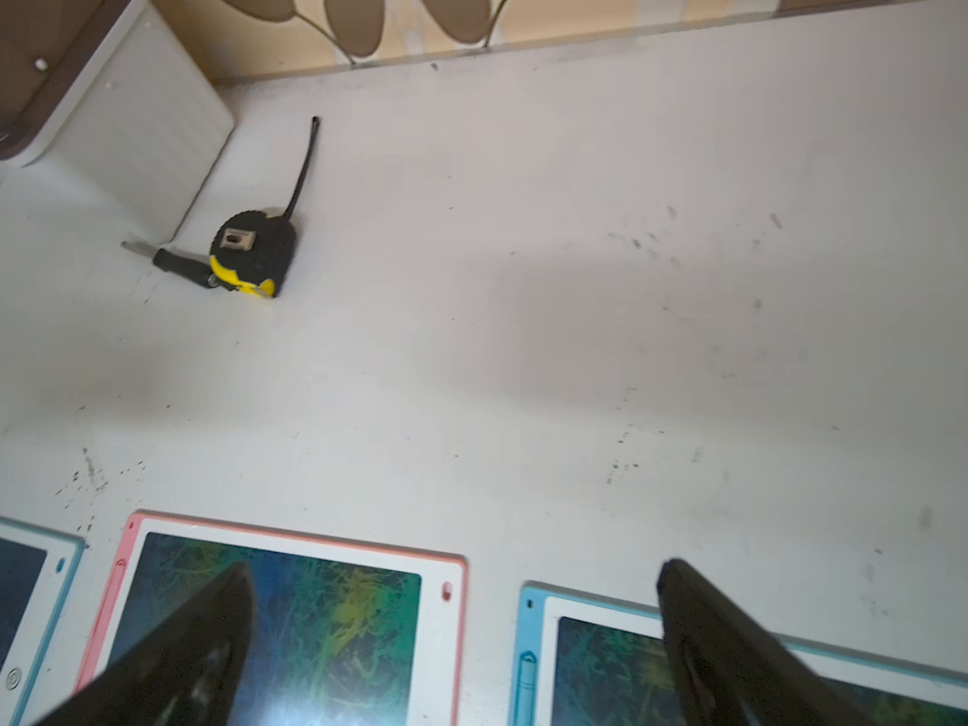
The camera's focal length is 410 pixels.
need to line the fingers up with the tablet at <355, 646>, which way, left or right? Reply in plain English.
In the photo, the tablet at <355, 646> is found to the left of the gripper.
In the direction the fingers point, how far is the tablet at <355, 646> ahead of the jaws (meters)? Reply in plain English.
Counting only the direction the gripper points, the tablet at <355, 646> is ahead of the jaw tips by 0.099 m.
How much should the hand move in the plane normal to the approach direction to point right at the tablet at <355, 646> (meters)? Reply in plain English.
The alignment correction needed for the tablet at <355, 646> in the gripper's own frame is 0.062 m left and 0.192 m down.
